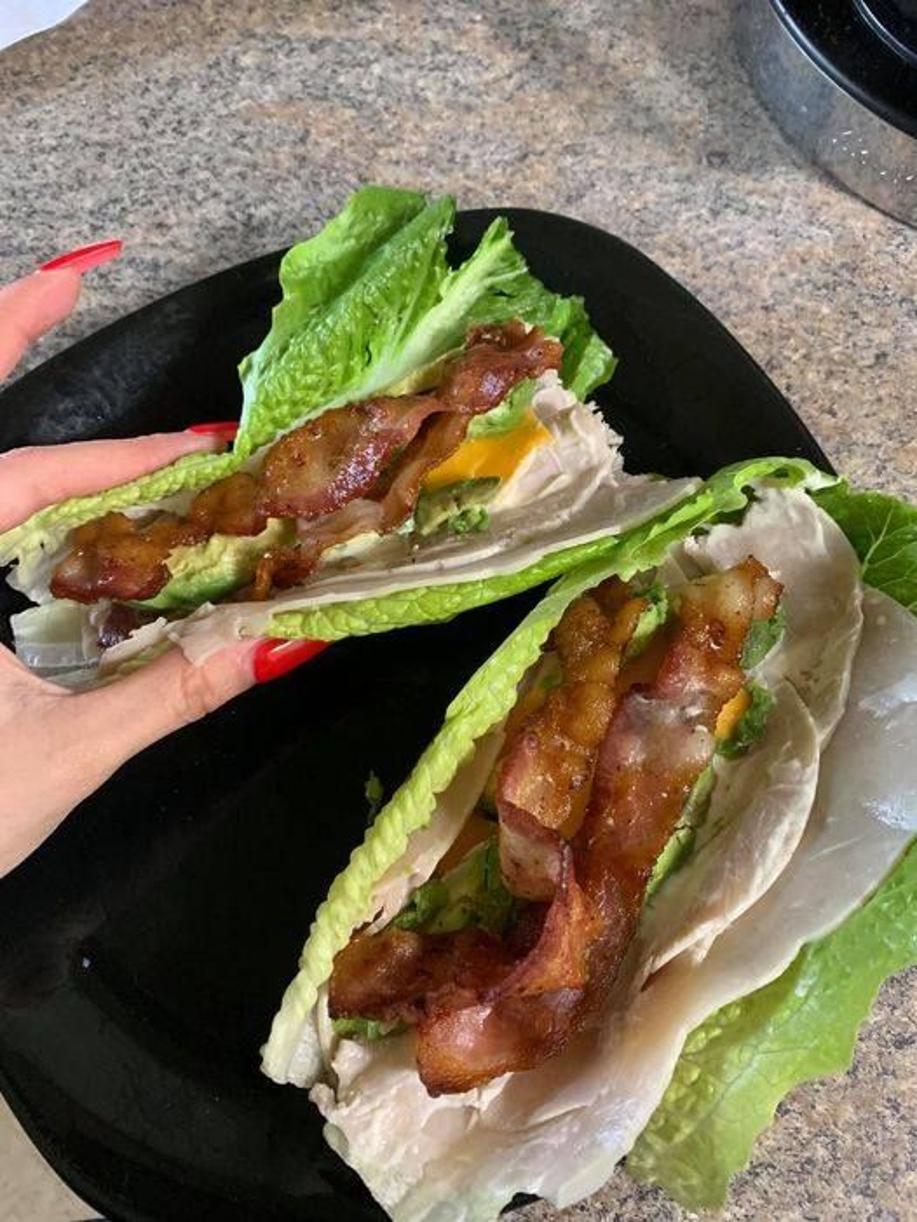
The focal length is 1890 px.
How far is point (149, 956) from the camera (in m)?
0.48
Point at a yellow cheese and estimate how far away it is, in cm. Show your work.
Pixel: (490, 454)
Endpoints: (424, 485), (546, 429)
Size in the image = √((546 - 424)² + (485 - 429)²) = 134 px
True size ≈ 3.5 cm
Distance from the camera = focal length × true size / size in the image = 1890 × 3.5 / 134 = 49.4 cm
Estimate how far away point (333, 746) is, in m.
0.49
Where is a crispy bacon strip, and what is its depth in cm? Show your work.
Pixel: (604, 841)
Endpoints: (452, 1092), (750, 558)
Size in the image = √((750 - 452)² + (1092 - 558)²) = 612 px
True size ≈ 14.6 cm
Distance from the camera = focal length × true size / size in the image = 1890 × 14.6 / 612 = 45.1 cm
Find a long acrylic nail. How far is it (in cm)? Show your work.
Pixel: (84, 257)
Endpoints: (39, 271), (122, 246)
Size in the image = √((122 - 39)² + (271 - 246)²) = 87 px
True size ≈ 2.4 cm
Distance from the camera = focal length × true size / size in the image = 1890 × 2.4 / 87 = 52.1 cm
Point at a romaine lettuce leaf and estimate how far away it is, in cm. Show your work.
Pixel: (473, 720)
Endpoints: (264, 1065), (760, 459)
Size in the image = √((760 - 264)² + (1065 - 459)²) = 783 px
True size ≈ 18.9 cm
Distance from the camera = focal length × true size / size in the image = 1890 × 18.9 / 783 = 45.6 cm
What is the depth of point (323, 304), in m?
0.51
